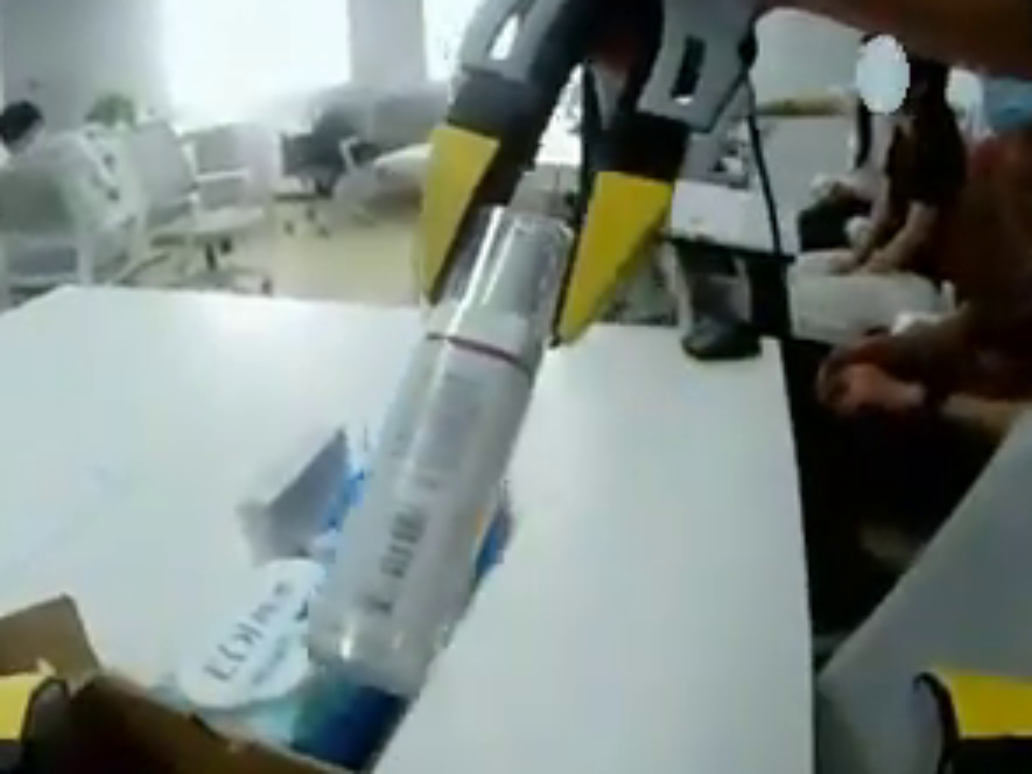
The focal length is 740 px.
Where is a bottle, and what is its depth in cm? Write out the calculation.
Pixel: (404, 569)
Endpoints: (384, 423), (505, 469)
Size in the image = √((505 - 384)² + (469 - 423)²) = 129 px
Physical size ≈ 2.9 cm
Distance from the camera = focal length · physical size / size in the image = 740 · 2.9 / 129 = 16.6 cm
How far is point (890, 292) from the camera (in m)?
1.636
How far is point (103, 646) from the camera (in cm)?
41.8
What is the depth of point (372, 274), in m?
3.634
